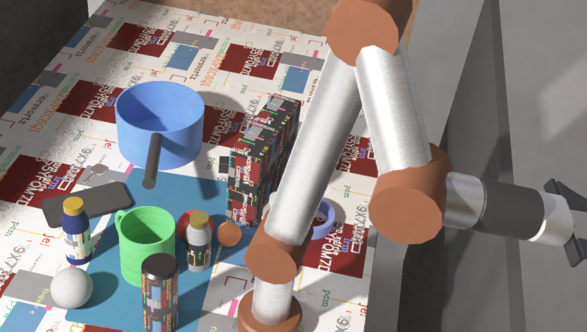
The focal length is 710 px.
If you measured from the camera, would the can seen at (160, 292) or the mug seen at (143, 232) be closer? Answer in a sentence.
The can is closer to the camera.
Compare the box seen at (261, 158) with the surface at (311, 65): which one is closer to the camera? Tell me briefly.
The box seen at (261, 158), it seems.
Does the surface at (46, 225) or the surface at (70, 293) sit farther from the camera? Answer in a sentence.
The surface at (46, 225) is deeper.
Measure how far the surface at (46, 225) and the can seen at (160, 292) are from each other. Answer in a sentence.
My estimate is 32.8 cm.
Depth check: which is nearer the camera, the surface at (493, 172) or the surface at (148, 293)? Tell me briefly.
Looks like the surface at (148, 293).
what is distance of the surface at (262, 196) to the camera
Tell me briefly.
Depth: 127.2 cm.
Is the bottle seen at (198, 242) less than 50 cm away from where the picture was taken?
No
